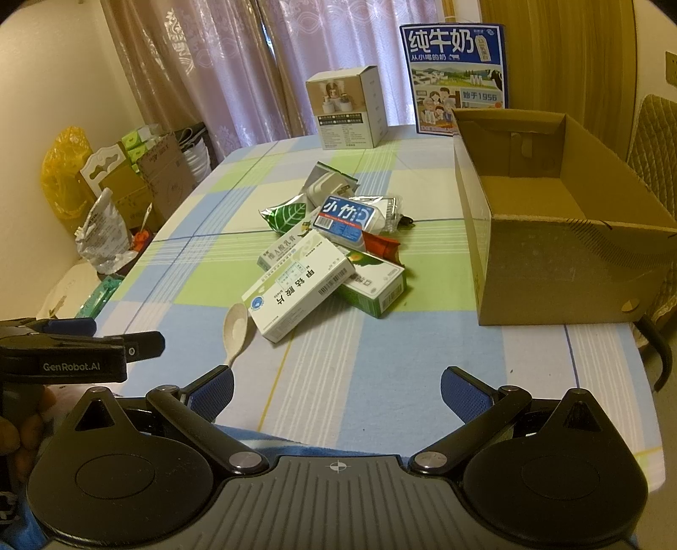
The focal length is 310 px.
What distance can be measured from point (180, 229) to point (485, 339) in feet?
1.97

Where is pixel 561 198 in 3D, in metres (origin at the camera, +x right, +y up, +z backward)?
(0.369, 0.156, -0.411)

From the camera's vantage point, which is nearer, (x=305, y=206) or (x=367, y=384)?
(x=367, y=384)

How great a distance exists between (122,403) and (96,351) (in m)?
0.09

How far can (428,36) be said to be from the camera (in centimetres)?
48.0

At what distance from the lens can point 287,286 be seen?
33.9 centimetres

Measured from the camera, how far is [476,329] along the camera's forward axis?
29.7 cm

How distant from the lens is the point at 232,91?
4.572 feet

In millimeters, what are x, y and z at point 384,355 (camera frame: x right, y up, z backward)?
(45, -61, -302)

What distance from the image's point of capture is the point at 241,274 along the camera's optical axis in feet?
1.46

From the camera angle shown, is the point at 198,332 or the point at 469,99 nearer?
the point at 198,332

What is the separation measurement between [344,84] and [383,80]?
98.2cm

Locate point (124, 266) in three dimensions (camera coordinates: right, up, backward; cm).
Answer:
(-81.3, 9.9, -100.4)

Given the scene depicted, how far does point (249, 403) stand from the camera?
292 mm

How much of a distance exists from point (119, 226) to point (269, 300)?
115.4cm

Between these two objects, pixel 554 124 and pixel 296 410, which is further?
pixel 554 124

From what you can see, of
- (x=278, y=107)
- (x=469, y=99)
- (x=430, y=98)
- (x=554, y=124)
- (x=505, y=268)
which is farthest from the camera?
(x=278, y=107)

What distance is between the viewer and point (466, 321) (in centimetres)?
30.7

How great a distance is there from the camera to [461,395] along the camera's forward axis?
109 millimetres

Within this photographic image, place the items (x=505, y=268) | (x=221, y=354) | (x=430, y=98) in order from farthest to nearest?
(x=430, y=98), (x=221, y=354), (x=505, y=268)

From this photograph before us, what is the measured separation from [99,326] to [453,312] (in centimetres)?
55.5

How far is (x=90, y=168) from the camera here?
111.4cm

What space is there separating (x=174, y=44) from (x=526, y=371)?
6.747 feet
